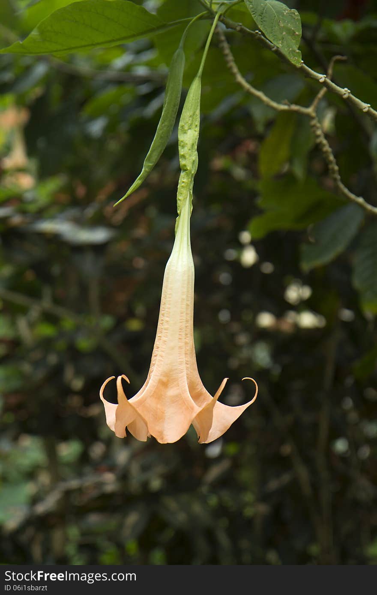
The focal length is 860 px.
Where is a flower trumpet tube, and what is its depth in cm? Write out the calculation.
Position in the image: (172, 367)
Edge pixels: (167, 442), (187, 199)
Apparent span = √((187 - 167)² + (442 - 199)²) = 244 px
Physical span ≈ 20.5 cm
Depth = focal length · physical span / apparent span = 860 · 20.5 / 244 = 72.3 cm
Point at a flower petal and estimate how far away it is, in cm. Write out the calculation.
Position in the image: (166, 407)
Edge pixels: (155, 369), (173, 441)
Apparent span = √((173 - 155)² + (441 - 369)²) = 74 px
Physical span ≈ 6.2 cm
Depth = focal length · physical span / apparent span = 860 · 6.2 / 74 = 72.1 cm
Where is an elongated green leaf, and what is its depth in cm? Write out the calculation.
Position in the image: (332, 236)
Edge pixels: (302, 268), (360, 207)
Apparent span = √((360 - 302)² + (268 - 207)²) = 84 px
Physical span ≈ 11.4 cm
Depth = focal length · physical span / apparent span = 860 · 11.4 / 84 = 116.7 cm
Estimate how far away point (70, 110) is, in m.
1.579
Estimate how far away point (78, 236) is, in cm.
139.9
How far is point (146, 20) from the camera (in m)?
0.796
